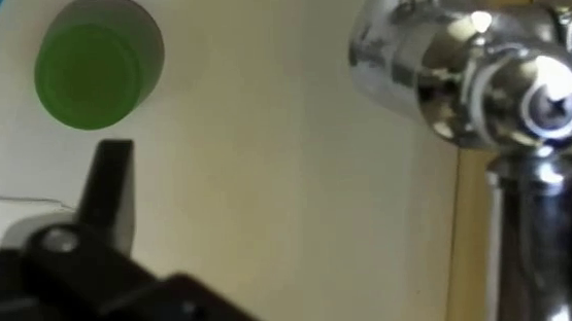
farther from camera: point <18, 91> or point <100, 299>? Tell me briefly.

Point <18, 91> is deeper.

Is it more than 100 centimetres from the camera to point <222, 136>?

No

For the log: distance between point <190, 90> and point <100, 299>? No need to be exact. Tell me briefly.

Best guess: 41 centimetres.

distance from camera to point <153, 246>? No need to be exact. Tell me briefly.

Maybe 53 centimetres.

Say how far point <342, 19> is from point <153, 246>. No need to be exact. Tell me briefly.

Close to 20 centimetres.

